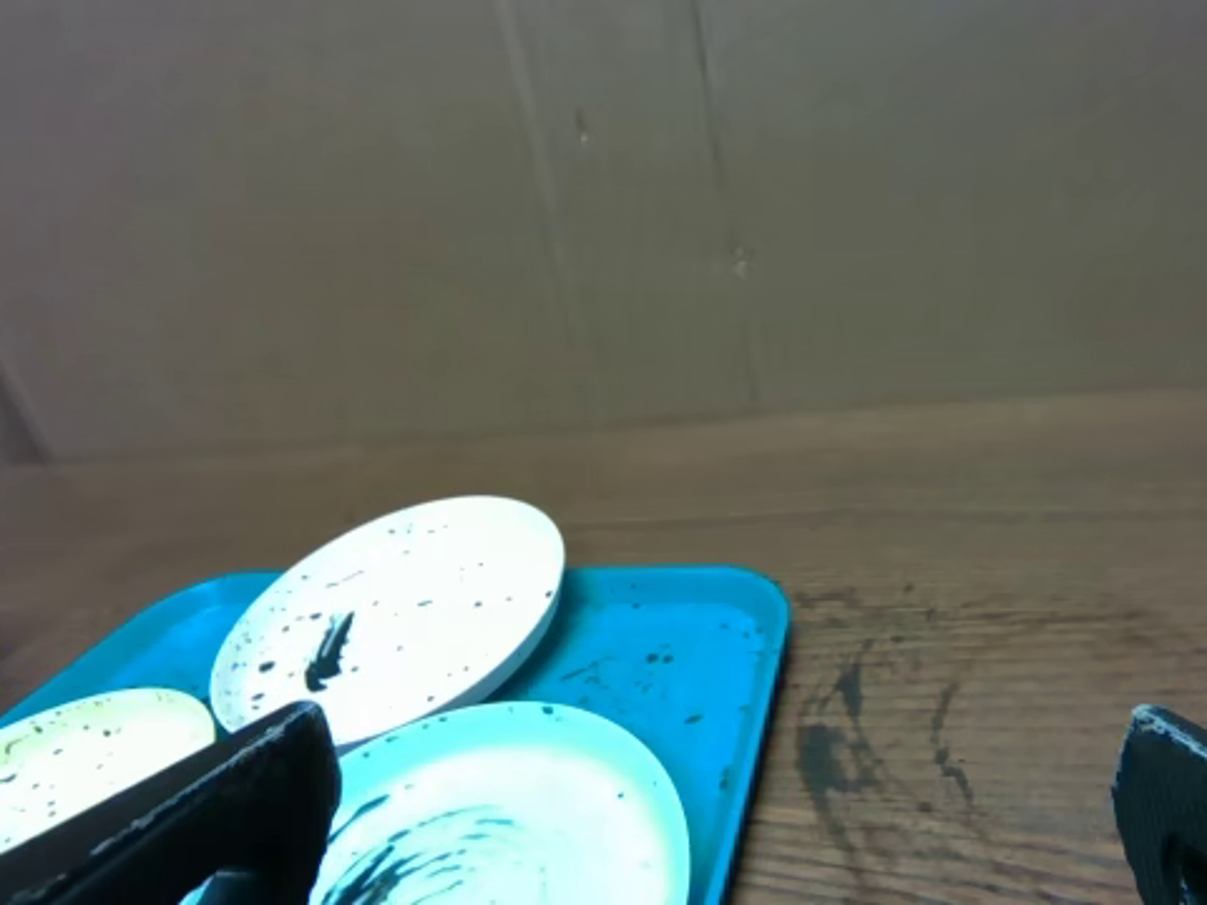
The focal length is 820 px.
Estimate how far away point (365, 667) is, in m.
0.415
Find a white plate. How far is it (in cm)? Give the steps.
Position in the image: (391, 629)
Edges: (212, 681), (563, 564)
Apparent span = sqrt((563 - 212)^2 + (681 - 564)^2) = 370 px
Real span ≈ 18.2 cm
Depth = focal length * real span / apparent span = 820 * 18.2 / 370 = 40.3 cm
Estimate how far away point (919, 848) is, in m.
0.279
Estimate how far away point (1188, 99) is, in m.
0.471
